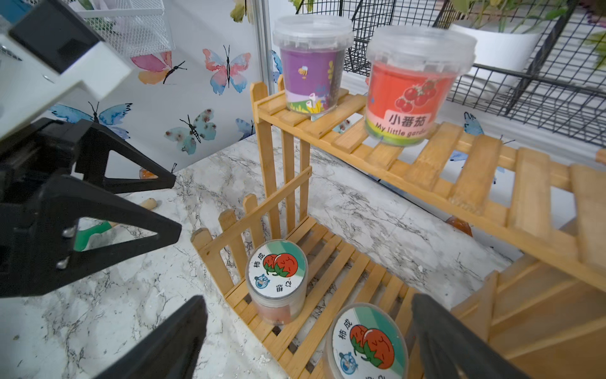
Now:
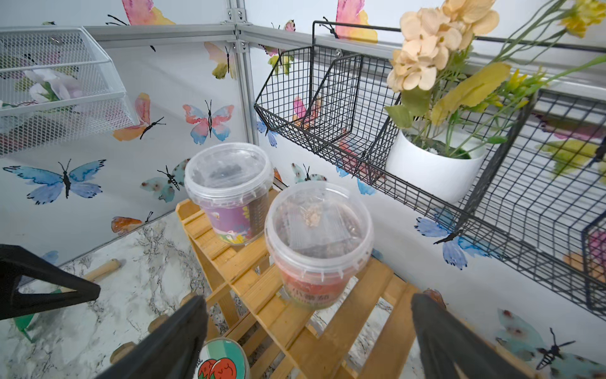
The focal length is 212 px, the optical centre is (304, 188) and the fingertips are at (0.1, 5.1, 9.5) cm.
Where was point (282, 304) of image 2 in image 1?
[369, 148]
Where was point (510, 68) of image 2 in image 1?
out of view
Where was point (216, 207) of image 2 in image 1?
[311, 51]
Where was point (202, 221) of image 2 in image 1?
[277, 101]
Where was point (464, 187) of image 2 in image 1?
[524, 60]
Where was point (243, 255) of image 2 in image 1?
[322, 121]
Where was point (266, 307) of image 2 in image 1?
[357, 149]
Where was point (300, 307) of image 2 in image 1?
[389, 146]
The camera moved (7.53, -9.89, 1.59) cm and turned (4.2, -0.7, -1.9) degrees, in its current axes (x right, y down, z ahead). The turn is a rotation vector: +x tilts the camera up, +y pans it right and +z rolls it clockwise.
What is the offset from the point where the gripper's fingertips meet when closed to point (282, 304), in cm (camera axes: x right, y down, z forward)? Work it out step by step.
In image 1: (369, 148)
Lens distortion: small, but non-square pixels can throw off triangulation
Estimated depth ≈ 16.0 cm
Right of the camera ≈ -1.7 cm
Down from the camera ≈ 8.2 cm
Offset = (right, down, depth) - fingertips = (-1.7, 8.2, 16.0) - (0.1, 5.1, 9.5) = (-1.8, 3.1, 6.5) cm
Between the fingers? no
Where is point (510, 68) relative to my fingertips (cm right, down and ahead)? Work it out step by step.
In image 1: out of view, so can't triangulate
Estimated depth ≈ 17.7 cm
Right of the camera ≈ 17.3 cm
Down from the camera ≈ -9.3 cm
Offset = (right, down, depth) - fingertips = (17.3, -9.3, 17.7) - (0.1, 5.1, 9.5) = (17.2, -14.4, 8.2) cm
Between the fingers? no
